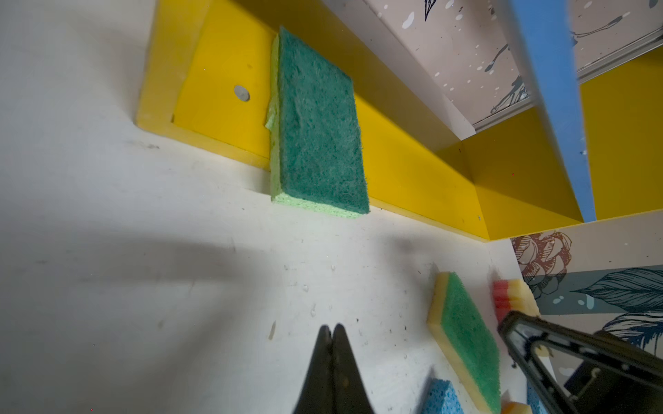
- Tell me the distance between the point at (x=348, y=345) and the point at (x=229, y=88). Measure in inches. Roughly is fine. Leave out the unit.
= 5
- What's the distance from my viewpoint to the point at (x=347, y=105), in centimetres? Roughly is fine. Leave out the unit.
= 18
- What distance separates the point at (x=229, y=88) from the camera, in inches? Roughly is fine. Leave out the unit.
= 5
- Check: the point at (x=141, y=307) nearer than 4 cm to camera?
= no
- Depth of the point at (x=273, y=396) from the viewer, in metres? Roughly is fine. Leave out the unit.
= 0.11
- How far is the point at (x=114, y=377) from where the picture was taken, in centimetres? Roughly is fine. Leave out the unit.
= 8
